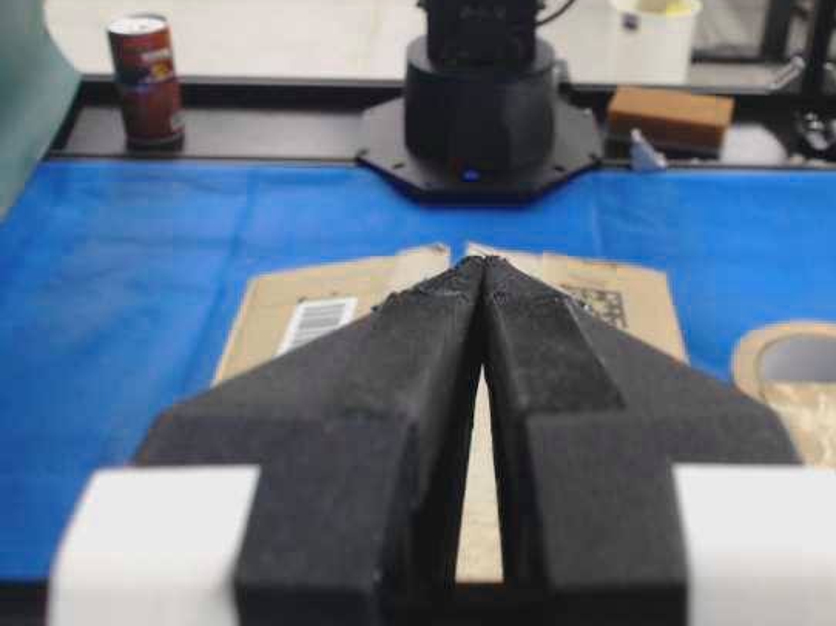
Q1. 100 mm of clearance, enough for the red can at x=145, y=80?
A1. yes

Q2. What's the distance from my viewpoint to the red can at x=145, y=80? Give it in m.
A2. 0.84 m

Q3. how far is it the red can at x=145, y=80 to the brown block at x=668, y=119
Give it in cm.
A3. 46 cm

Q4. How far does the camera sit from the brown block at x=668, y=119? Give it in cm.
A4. 86 cm

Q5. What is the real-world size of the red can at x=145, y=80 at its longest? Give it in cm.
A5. 12 cm

